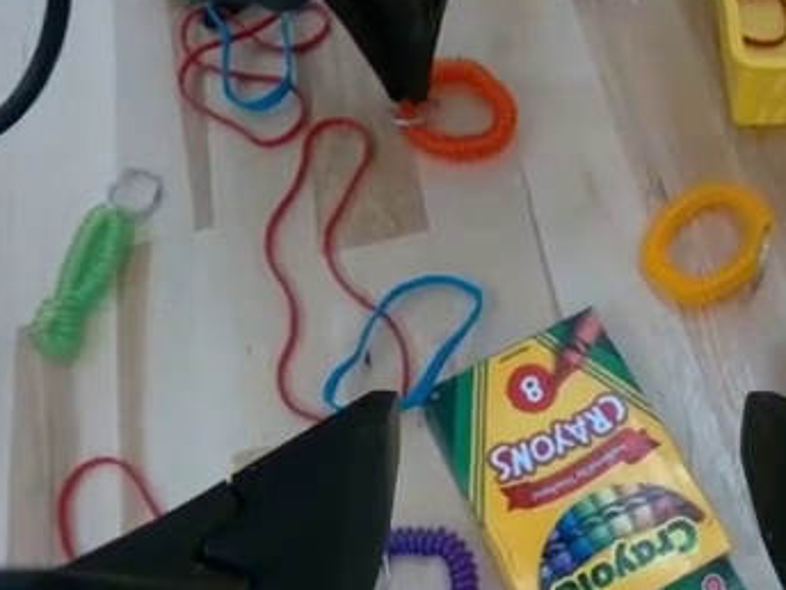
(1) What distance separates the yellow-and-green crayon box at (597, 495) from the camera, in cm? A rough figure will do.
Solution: 25
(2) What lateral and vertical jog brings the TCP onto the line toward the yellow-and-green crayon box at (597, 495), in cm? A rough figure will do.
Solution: 2 to the right, then 10 down
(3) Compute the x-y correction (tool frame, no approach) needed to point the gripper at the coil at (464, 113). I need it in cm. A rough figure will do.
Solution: 3 to the left, then 1 up
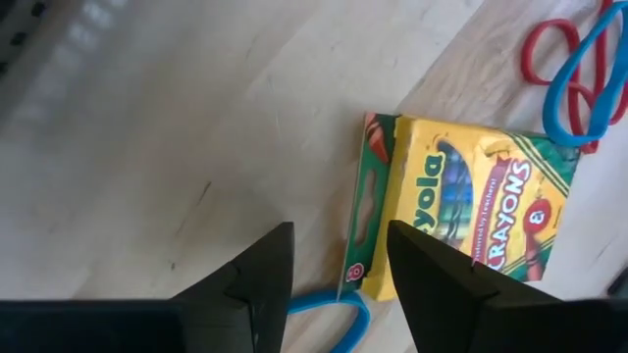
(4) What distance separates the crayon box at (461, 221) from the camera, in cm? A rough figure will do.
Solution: 13
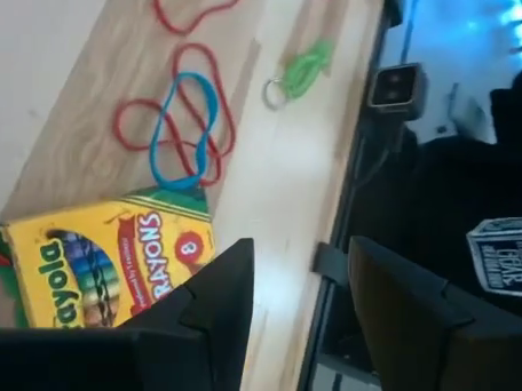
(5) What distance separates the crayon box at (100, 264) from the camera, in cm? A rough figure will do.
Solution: 17
